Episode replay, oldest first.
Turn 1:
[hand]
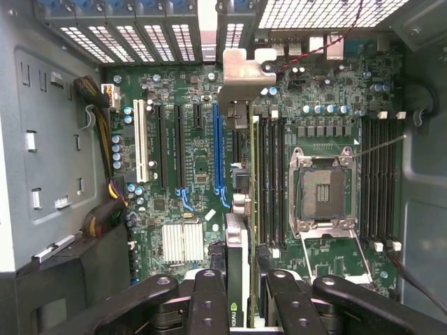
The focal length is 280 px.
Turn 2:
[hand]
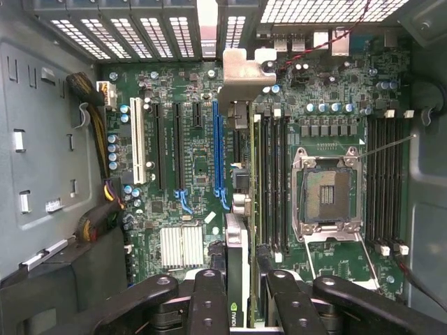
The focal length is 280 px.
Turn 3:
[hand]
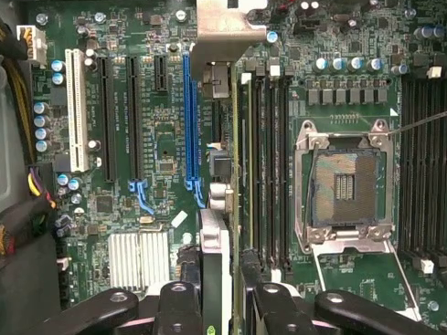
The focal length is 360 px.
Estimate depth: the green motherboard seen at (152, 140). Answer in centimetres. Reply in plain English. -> The camera sees the green motherboard seen at (152, 140) at a depth of 26.3 cm.
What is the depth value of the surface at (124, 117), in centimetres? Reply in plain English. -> Relative to the camera, the surface at (124, 117) sits at a depth of 25.8 cm.
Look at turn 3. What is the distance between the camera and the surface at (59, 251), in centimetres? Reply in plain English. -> Measured from the camera, the surface at (59, 251) is 26.1 cm away.
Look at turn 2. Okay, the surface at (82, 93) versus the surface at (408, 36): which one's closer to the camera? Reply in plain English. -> For the surface at (82, 93) versus the surface at (408, 36), closer to the camera is the surface at (82, 93).
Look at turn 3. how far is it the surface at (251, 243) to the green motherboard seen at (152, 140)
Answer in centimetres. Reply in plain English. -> Measured in 3D, the distance from the surface at (251, 243) to the green motherboard seen at (152, 140) is 10.7 cm.
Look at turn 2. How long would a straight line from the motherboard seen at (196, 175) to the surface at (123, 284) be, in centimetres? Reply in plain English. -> The distance separating the motherboard seen at (196, 175) and the surface at (123, 284) is roughly 13.0 cm.
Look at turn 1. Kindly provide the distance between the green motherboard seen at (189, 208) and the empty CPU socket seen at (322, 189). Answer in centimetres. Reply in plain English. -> distance from the green motherboard seen at (189, 208) to the empty CPU socket seen at (322, 189) is roughly 14.8 cm
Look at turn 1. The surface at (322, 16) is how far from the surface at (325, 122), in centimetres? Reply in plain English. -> The surface at (325, 122) and the surface at (322, 16) are 10.7 cm apart.
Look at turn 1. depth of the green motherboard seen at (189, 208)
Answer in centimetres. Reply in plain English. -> From where the picture was taken, the green motherboard seen at (189, 208) is about 30.0 cm away.
